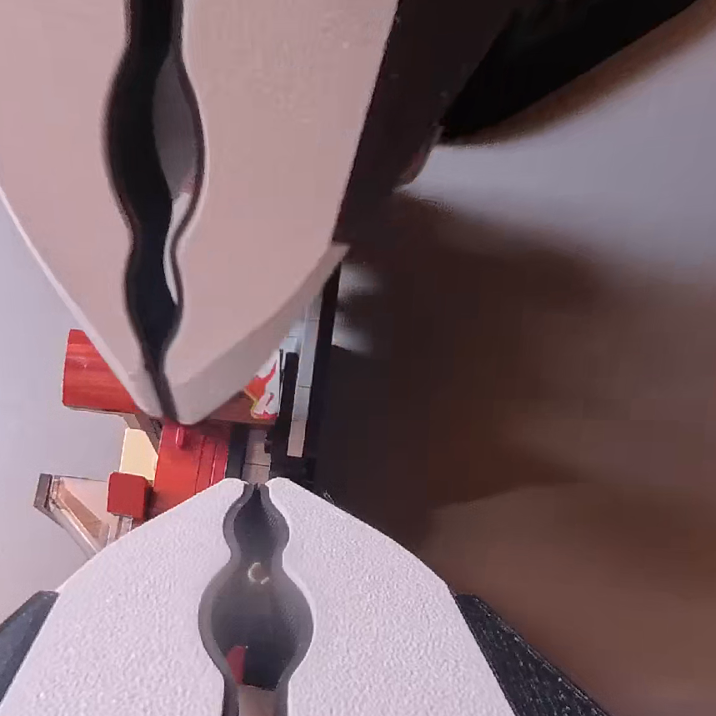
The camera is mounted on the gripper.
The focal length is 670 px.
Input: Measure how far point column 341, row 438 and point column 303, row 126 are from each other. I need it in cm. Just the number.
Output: 12.4
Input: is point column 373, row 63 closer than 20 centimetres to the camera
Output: Yes
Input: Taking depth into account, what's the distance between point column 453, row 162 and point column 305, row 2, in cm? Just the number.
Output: 17.9
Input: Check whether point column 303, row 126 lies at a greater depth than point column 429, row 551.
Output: No
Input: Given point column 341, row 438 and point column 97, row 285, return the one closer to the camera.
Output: point column 97, row 285
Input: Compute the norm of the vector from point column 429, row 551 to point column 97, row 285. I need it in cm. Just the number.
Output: 12.6
